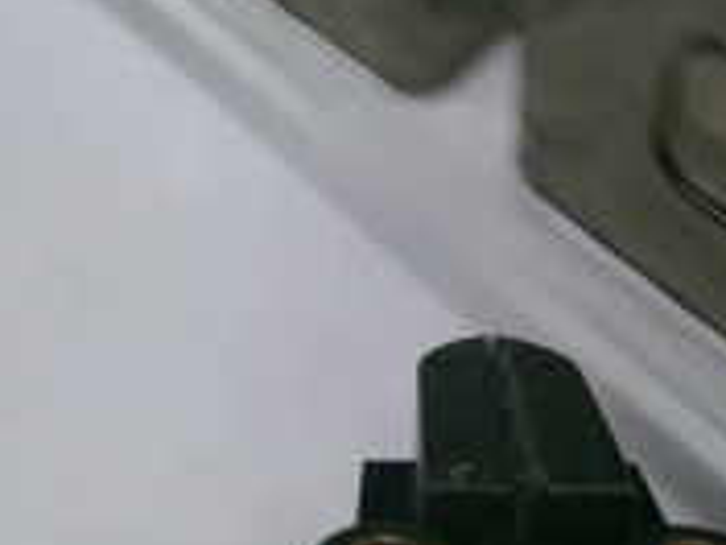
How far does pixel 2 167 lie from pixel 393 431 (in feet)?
0.372

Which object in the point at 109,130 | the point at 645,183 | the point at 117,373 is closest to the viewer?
the point at 645,183

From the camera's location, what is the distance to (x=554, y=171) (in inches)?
6.80

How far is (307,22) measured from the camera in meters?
0.217

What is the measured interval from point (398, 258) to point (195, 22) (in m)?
0.087

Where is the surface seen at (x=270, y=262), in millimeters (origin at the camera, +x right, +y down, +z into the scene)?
(-19, -2, 186)

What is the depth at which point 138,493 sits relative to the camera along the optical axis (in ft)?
0.537

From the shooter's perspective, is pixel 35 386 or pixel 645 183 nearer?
pixel 645 183

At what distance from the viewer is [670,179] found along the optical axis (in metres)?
0.145

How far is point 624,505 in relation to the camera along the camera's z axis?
0.232ft

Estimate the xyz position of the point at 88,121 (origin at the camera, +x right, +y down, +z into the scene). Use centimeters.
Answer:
(-6.3, -3.5, 21.4)

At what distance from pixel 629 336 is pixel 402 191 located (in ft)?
0.184

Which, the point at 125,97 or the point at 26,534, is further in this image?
the point at 125,97

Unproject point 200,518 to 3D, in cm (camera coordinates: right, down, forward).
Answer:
(-2.9, 4.4, 15.9)

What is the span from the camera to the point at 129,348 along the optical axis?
0.591 feet

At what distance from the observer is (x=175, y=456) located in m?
0.166

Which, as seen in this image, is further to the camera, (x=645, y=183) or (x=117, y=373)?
(x=117, y=373)

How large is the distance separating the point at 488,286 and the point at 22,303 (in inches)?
3.80

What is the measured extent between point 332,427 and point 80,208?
7.9 cm

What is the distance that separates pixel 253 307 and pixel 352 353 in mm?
23

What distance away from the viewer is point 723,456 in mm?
151

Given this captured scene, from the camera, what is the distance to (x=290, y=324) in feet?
0.582

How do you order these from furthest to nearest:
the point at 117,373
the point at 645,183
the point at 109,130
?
the point at 109,130
the point at 117,373
the point at 645,183
